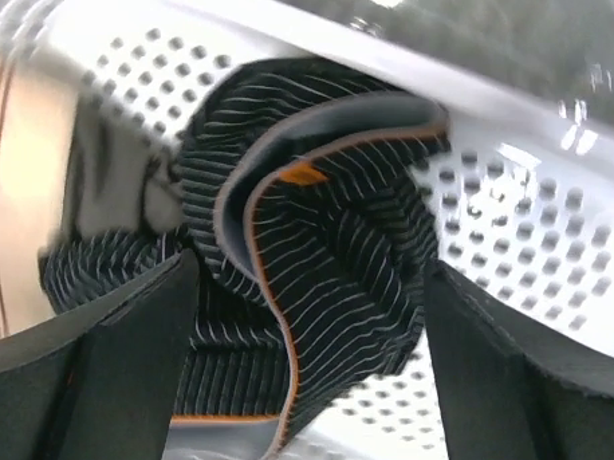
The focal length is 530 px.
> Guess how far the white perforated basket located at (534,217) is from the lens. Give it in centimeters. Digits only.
22.6
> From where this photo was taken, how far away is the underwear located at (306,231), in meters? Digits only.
0.198
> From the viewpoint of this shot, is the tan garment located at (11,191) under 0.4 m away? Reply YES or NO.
YES
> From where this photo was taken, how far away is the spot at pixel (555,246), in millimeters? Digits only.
228
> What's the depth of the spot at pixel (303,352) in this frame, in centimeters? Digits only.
20.0
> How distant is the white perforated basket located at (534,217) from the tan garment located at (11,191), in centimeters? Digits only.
23.5
